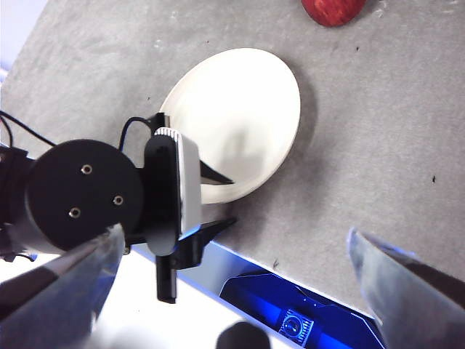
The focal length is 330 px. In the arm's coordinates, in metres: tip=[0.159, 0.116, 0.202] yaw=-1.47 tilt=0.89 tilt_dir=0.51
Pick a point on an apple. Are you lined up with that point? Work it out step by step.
Apple: at (332, 11)
Where the gripper would land if lowered vertically: (331, 285)
Offset right in the image ≈ 0.039 m
Offset up in the image ≈ 0.264 m
Image right, in the arm's axes = (cos(yaw), sin(yaw)) = (cos(-1.47), sin(-1.47)) = (0.101, -0.995)
Image up, in the arm's axes = (-sin(yaw), cos(yaw)) = (0.995, 0.101)
Move = offset right · image right + offset up · image up = 0.039 · (0.101, -0.995) + 0.264 · (0.995, 0.101) = (0.267, -0.012) m
Target = tip + move = (0.159, 0.116) + (0.267, -0.012) = (0.426, 0.104) m
Length of the move = √(0.267² + (-0.012)²) = 0.267 m
Lined up (within 0.02 m)? 0.267 ≥ 0.02, so no
